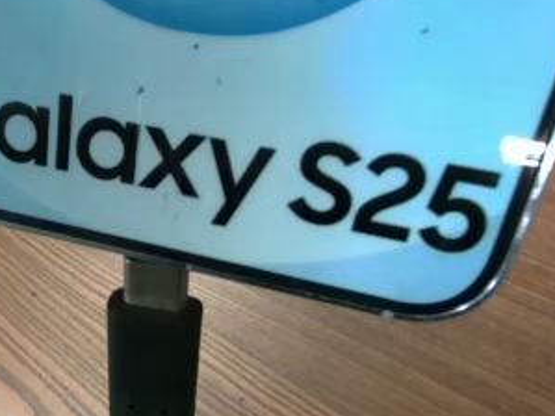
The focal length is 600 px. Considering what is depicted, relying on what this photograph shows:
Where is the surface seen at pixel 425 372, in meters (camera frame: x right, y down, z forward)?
(0.089, 0.102, 0.391)

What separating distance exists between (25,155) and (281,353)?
0.37 m

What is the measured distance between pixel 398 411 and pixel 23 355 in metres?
0.29

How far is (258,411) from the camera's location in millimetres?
403

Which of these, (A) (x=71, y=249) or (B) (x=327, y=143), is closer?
(B) (x=327, y=143)

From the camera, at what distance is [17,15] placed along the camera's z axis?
0.06 meters

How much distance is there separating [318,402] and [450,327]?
94 millimetres

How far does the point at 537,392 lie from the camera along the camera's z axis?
14.75 inches

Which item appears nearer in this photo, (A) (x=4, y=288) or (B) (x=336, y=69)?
(B) (x=336, y=69)

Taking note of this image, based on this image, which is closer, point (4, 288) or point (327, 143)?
point (327, 143)

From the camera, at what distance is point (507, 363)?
0.38 metres

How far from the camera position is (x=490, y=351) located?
38.8 cm

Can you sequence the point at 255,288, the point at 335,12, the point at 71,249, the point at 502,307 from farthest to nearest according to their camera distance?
the point at 71,249, the point at 255,288, the point at 502,307, the point at 335,12

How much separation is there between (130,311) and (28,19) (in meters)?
0.04

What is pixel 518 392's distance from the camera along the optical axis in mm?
376

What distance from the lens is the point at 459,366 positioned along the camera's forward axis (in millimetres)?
388

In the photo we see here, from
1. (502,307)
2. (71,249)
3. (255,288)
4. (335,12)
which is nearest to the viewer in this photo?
(335,12)

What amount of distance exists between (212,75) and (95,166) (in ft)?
0.05

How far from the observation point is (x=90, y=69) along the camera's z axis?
0.06m

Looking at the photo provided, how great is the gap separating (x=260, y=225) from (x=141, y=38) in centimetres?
2.2

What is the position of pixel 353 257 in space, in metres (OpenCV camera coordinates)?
(0.007, 0.005, 0.065)

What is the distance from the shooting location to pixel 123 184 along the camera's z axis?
0.202 ft

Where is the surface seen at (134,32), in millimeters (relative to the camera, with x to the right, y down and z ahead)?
(-14, -17, 57)
